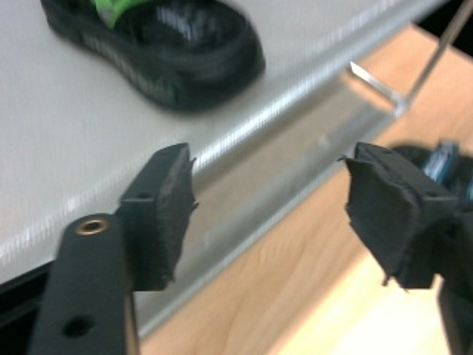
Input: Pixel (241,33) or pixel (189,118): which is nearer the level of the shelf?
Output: pixel (189,118)
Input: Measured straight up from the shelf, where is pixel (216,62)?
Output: 2.3 cm
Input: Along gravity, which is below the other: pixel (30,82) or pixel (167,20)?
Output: pixel (30,82)
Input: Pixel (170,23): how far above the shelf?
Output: 2.9 cm
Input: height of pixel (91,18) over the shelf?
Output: 2.0 cm
